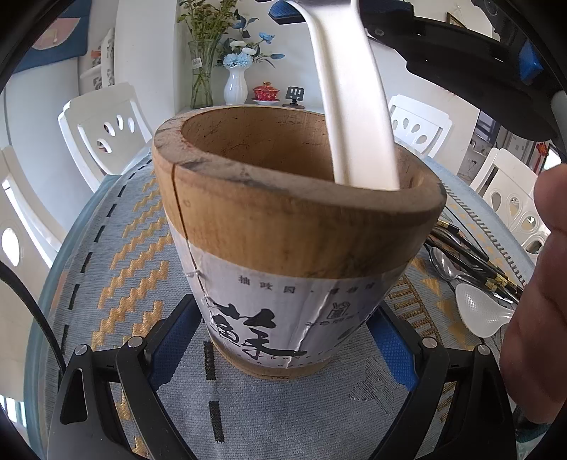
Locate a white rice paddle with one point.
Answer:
(354, 105)

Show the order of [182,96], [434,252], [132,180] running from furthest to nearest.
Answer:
[182,96] → [132,180] → [434,252]

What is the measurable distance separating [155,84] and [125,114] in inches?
7.31

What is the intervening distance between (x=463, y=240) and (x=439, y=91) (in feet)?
4.162

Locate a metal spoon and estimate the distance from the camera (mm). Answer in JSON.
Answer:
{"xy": [445, 266], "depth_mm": 179}

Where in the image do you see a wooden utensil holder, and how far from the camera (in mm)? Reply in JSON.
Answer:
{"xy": [283, 227], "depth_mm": 37}

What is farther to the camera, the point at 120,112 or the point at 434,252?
the point at 120,112

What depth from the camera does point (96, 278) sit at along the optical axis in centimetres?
13.4

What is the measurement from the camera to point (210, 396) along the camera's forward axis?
9.4 centimetres

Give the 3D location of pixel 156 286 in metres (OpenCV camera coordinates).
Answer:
(-0.096, 0.038, 0.144)

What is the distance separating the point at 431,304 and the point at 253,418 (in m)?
0.166

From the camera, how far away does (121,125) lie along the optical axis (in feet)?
1.352

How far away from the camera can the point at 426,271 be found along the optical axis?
181 millimetres

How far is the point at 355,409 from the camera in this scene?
94 mm

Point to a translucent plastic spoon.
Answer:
(478, 315)

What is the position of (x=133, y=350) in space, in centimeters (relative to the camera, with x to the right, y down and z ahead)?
(-5.6, 4.4, 6.0)

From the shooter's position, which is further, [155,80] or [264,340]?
[155,80]

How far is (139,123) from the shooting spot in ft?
1.661

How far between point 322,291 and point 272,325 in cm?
2.3

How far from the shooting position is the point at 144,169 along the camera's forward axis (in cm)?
26.8

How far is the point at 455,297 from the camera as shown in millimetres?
159
